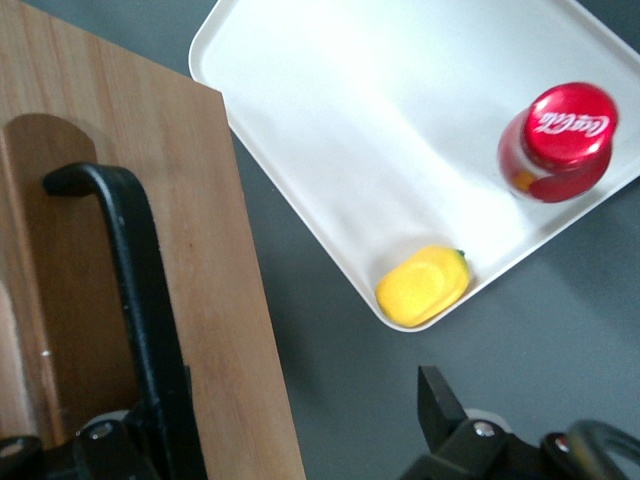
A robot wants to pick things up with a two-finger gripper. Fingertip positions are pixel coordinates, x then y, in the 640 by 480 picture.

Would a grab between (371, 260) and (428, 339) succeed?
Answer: Yes

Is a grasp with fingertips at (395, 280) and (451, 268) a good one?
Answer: No

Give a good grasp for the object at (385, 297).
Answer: [[375, 270], [477, 294]]

